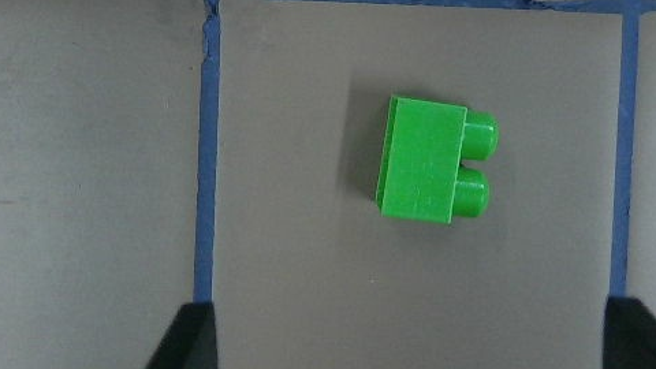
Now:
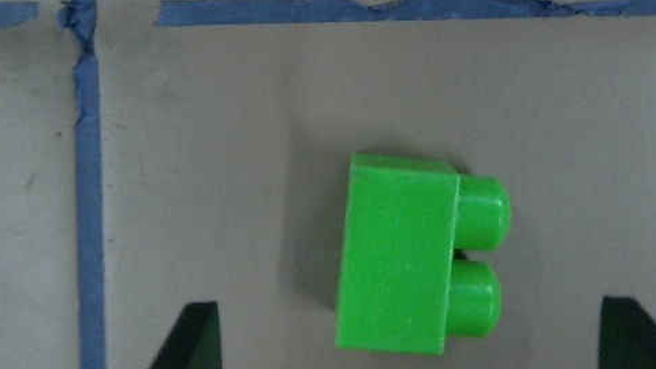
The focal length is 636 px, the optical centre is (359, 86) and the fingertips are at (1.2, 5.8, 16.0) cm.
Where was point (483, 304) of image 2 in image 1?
[477, 195]
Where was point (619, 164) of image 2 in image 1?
[571, 111]
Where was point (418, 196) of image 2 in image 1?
[439, 119]
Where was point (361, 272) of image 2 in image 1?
[398, 166]
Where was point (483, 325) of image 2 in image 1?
[476, 209]
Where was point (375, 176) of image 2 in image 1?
[409, 104]
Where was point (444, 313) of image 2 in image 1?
[452, 198]
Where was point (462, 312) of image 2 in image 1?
[463, 199]
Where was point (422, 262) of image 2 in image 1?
[439, 162]
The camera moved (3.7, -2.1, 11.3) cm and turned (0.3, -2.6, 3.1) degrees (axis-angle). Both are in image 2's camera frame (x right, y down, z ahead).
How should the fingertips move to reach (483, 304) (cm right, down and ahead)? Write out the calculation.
Same point in image 1: (477, 195)
Lens distortion: small
Corrected for the turn = (477, 195) rotated by (-0.3, 2.6, -3.1) degrees = (513, 192)
Parallax in y = 192 − 304 = -112 px
Pixels from centre = 192 − 86 = 106 px
Depth = (focal length × move down − pixels from centre × move ahead) ÷ parallax = (636 × (-2.1) − 106 × 11.3) ÷ (-112) = (-1335.6 − 1197.8) ÷ (-112) = -2533.4 ÷ (-112) = 22.6 cm
Right of the camera = (x − centre x) × depth ÷ focal length = (483 − 359) × 22.6 ÷ 636 = 4.4 cm
Down from the camera = (y − centre y) × depth ÷ focal length = (304 − 86) × 22.6 ÷ 636 = 7.7 cm
Offset = (right, down, depth) − fingertips = (4.4, 7.7, 22.6) − (1.2, 5.8, 16.0) = (3.2, 1.9, 6.6) cm
Between the fingers? no
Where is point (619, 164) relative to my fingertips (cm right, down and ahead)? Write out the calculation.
Same point in image 1: (571, 111)
Lens distortion: small
Corrected for the turn = (571, 111) rotated by (-0.3, 2.6, -3.1) degrees = (605, 102)
Parallax in y = 102 − 164 = -62 px
Pixels from centre = 102 − 86 = 16 px
Depth = (focal length × move down − pixels from centre × move ahead) ÷ parallax = (636 × (-2.1) − 16 × 11.3) ÷ (-62) = (-1335.6 − 180.8) ÷ (-62) = -1516.4 ÷ (-62) = 24.5 cm
Right of the camera = (x − centre x) × depth ÷ focal length = (619 − 359) × 24.5 ÷ 636 = 10.0 cm
Down from the camera = (y − centre y) × depth ÷ focal length = (164 − 86) × 24.5 ÷ 636 = 3.0 cm
Offset = (right, down, depth) − fingertips = (10.0, 3.0, 24.5) − (1.2, 5.8, 16.0) = (8.8, -2.8, 8.5) cm
Between the fingers? no
